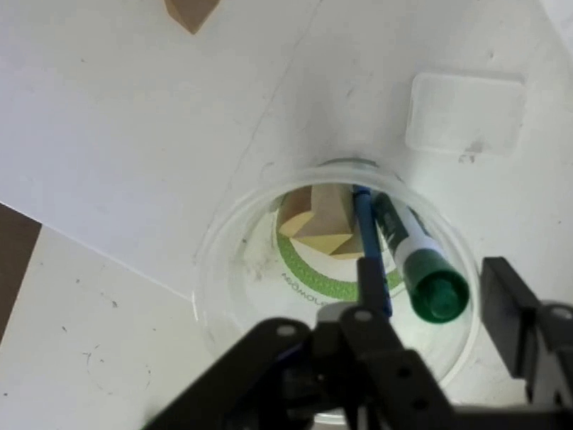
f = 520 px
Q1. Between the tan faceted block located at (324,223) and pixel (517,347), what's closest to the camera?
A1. pixel (517,347)

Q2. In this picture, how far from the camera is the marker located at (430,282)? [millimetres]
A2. 165

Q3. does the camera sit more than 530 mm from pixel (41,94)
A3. no

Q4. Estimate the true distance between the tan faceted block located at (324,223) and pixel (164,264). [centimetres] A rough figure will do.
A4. 11

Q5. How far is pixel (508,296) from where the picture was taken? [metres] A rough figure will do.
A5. 0.14

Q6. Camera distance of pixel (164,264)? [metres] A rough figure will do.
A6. 0.31

